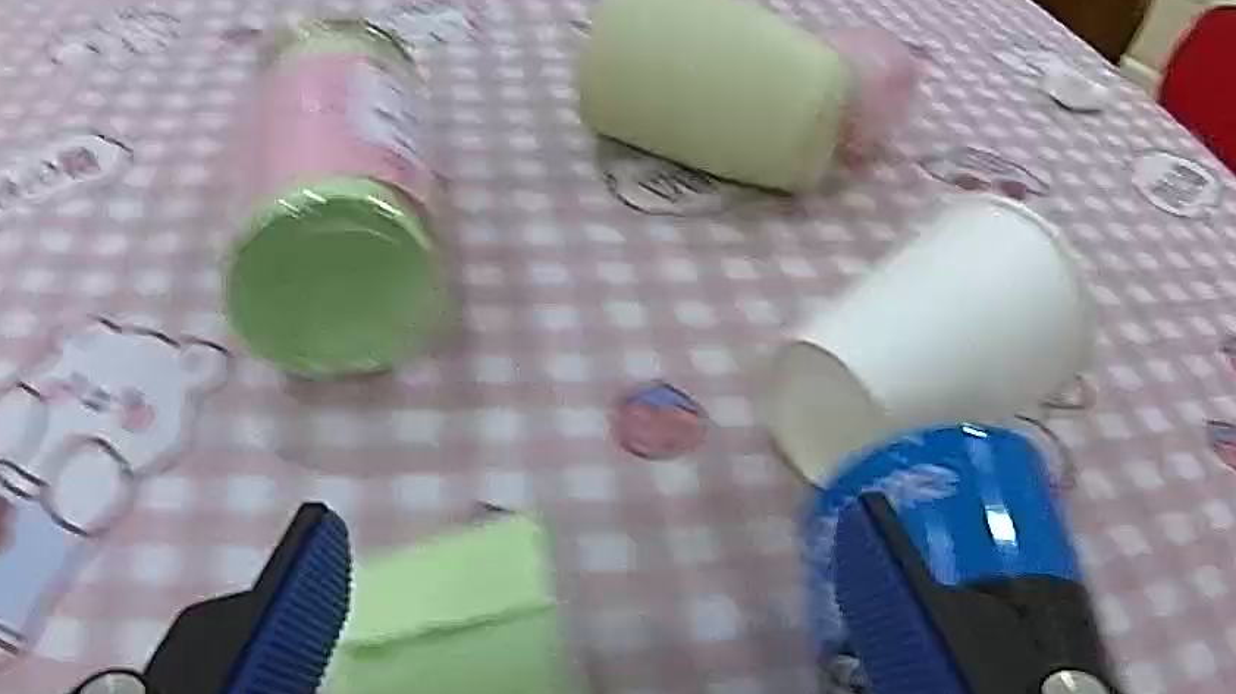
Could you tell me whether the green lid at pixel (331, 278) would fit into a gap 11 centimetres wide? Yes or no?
Yes.

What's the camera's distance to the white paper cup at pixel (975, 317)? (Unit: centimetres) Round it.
Relative to the camera, the white paper cup at pixel (975, 317) sits at a depth of 24 centimetres.

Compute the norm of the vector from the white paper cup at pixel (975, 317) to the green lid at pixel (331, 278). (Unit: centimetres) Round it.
The vector from the white paper cup at pixel (975, 317) to the green lid at pixel (331, 278) has a length of 18 centimetres.

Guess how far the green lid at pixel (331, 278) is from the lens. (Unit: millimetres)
The camera sees the green lid at pixel (331, 278) at a depth of 251 millimetres.

